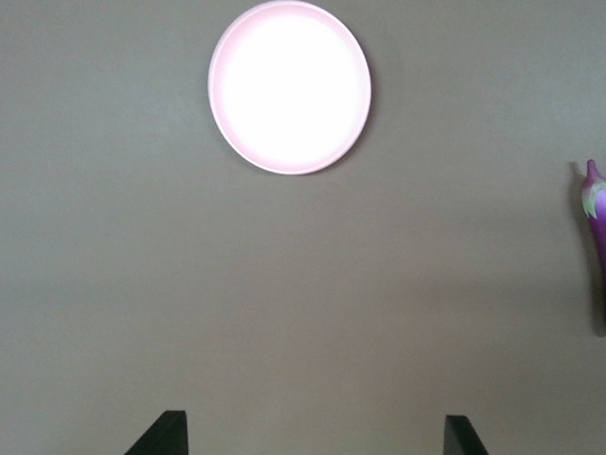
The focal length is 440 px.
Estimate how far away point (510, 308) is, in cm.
62.0
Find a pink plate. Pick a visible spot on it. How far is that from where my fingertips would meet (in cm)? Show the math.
Where the fingertips would meet: at (316, 440), depth ~ 16.4 cm
Pink plate: at (290, 87), depth ~ 54.4 cm
Ahead = object depth - fingertip depth = 54.4 - 16.4 = 38.0 cm
Right of the fingertips ~ -5.7 cm
Down from the fingertips ~ -29.7 cm
Straight-line distance = sqrt(ahead**2 + right**2 + down**2) = sqrt(38.0**2 + (-5.7)**2 + (-29.7)**2) = 48.6 cm
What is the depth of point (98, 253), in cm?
62.4
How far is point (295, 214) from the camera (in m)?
0.59
